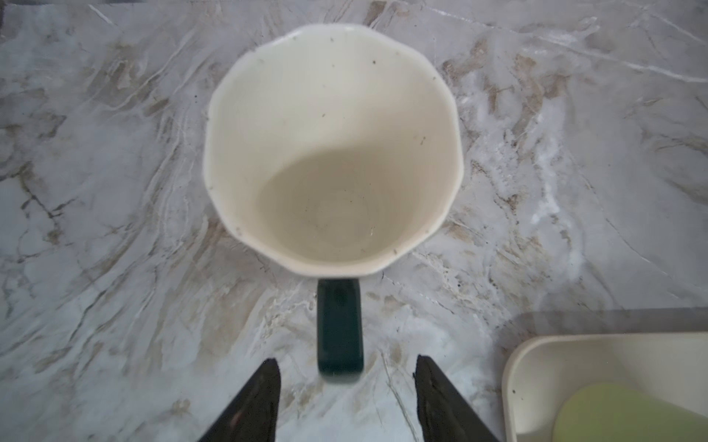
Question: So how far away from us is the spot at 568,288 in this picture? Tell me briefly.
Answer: Depth: 18.2 cm.

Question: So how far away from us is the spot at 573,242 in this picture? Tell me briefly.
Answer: Depth: 18.8 cm.

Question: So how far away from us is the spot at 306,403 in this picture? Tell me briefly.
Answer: Depth: 16.9 cm.

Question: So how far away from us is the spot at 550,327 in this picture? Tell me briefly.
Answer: Depth: 17.7 cm.

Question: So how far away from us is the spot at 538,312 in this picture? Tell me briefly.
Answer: Depth: 17.9 cm.

